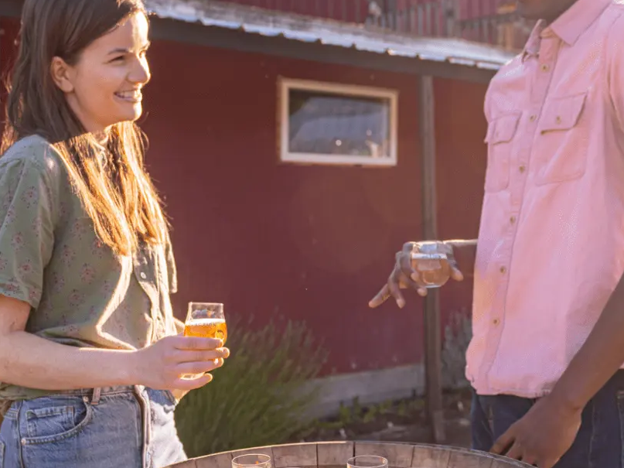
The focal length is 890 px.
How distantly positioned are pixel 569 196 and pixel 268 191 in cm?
652

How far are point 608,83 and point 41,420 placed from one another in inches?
53.2

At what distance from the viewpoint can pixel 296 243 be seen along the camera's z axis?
8534mm

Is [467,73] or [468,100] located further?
[468,100]

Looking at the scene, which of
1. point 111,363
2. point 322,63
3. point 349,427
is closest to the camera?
point 111,363

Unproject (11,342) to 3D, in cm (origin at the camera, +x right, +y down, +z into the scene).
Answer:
(-58, 21, 169)

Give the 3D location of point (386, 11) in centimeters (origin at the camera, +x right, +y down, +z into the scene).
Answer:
(94, -287, 1186)

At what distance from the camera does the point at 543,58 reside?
205 cm

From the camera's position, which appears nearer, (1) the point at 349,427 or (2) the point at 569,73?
(2) the point at 569,73

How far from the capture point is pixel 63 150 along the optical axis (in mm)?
1886

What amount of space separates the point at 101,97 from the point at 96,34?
13 centimetres

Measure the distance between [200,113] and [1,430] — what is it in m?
6.28

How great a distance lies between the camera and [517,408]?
1.97m

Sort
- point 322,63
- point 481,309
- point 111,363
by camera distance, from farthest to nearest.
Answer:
1. point 322,63
2. point 481,309
3. point 111,363

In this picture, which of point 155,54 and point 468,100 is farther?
point 468,100

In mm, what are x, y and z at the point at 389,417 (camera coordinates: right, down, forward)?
(676, 1623, 7847)

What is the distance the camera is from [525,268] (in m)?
1.94

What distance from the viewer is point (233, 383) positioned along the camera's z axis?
5672 mm

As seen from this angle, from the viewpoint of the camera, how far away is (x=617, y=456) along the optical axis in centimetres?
188

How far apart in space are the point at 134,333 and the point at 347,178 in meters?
7.03

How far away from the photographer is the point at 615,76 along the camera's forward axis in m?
1.85

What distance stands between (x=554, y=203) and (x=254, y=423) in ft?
13.4

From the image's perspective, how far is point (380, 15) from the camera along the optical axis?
460 inches
